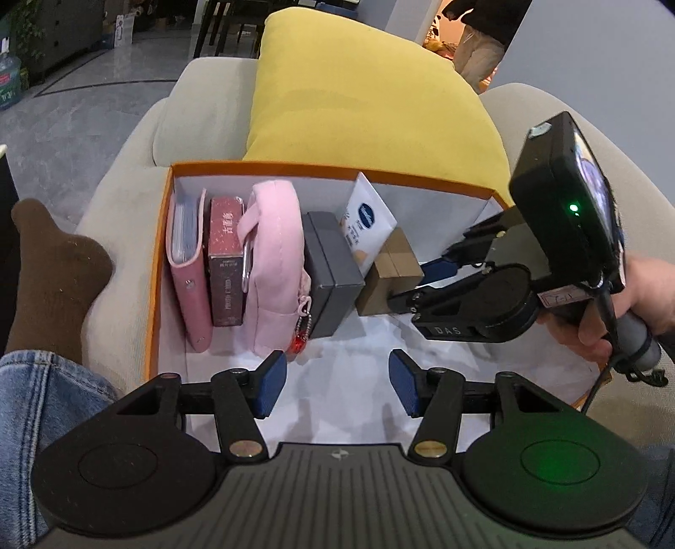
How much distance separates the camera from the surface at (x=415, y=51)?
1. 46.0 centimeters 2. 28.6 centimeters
1
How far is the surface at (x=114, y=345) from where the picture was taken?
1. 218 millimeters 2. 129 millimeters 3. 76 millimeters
1
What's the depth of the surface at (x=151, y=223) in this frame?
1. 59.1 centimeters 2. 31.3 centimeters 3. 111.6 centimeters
2
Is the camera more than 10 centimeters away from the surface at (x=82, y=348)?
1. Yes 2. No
1
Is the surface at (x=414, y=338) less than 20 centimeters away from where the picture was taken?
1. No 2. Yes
1
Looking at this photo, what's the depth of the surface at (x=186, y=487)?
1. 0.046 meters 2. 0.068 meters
1
